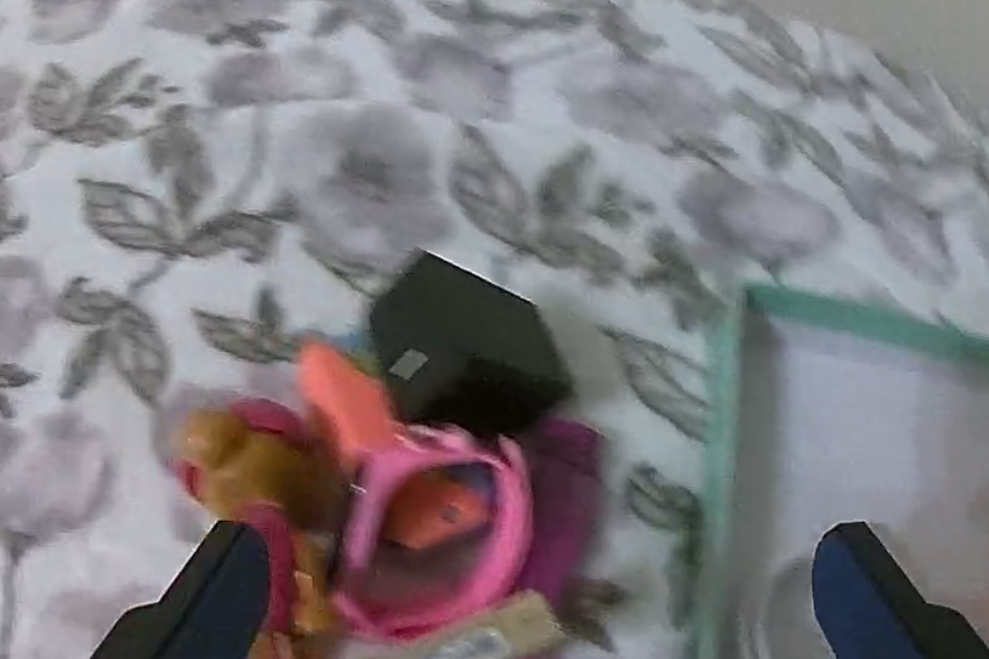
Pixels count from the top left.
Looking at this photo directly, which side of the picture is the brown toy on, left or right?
left

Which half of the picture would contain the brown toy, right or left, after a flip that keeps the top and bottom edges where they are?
right

